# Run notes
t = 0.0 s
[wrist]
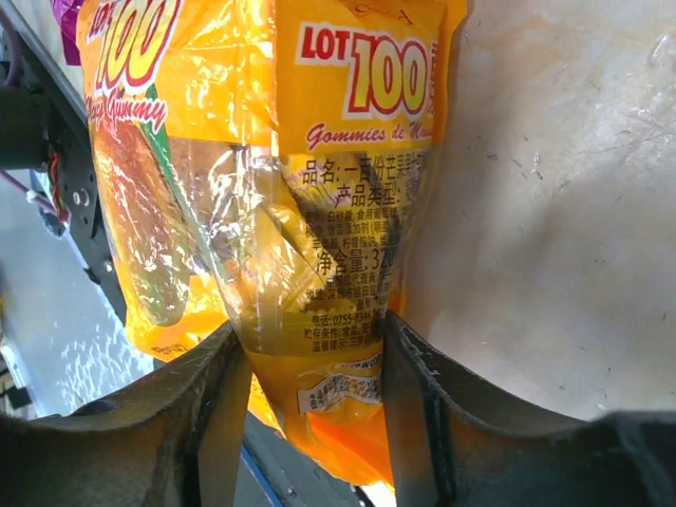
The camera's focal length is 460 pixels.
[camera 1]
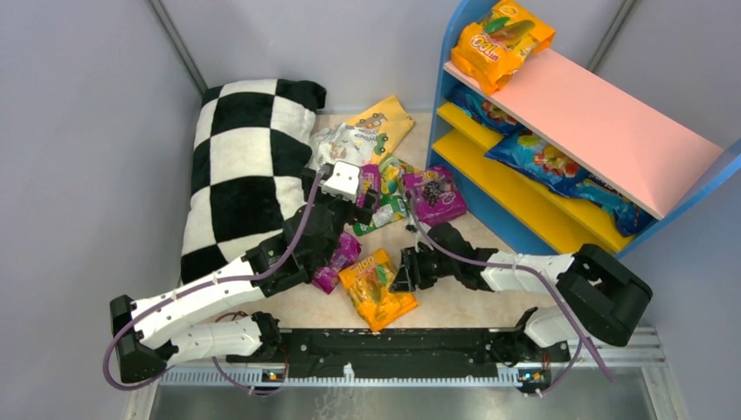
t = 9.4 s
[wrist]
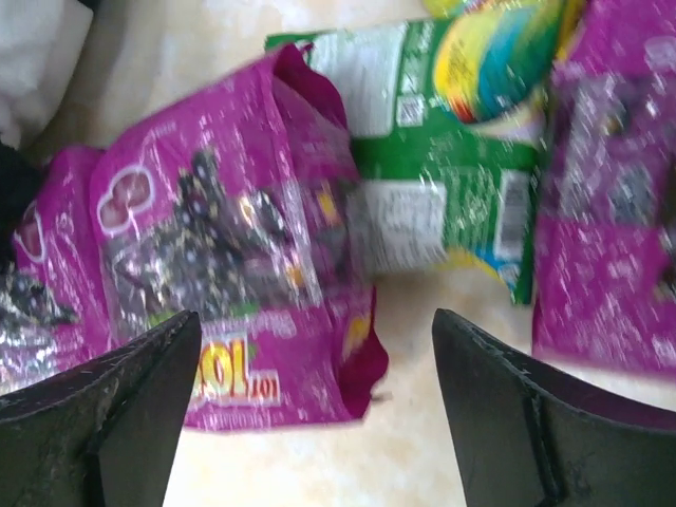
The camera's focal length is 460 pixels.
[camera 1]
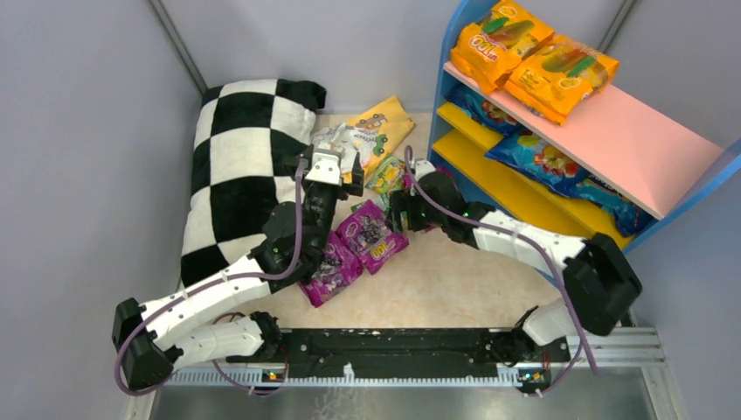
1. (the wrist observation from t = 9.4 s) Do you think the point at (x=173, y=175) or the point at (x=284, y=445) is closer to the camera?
the point at (x=173, y=175)
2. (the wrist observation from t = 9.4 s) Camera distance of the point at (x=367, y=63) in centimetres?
~22.5 cm
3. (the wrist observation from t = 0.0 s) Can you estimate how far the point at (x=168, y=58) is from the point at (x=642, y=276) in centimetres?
~12.8 cm
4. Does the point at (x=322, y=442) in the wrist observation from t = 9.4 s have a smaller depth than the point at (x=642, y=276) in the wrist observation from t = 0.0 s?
no
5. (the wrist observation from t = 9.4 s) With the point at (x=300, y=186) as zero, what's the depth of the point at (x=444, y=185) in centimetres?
~2.8 cm
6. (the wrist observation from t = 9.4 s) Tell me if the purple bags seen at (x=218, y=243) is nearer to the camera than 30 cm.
yes
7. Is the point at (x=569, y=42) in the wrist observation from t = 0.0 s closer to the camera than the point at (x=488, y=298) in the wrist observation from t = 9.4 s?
yes
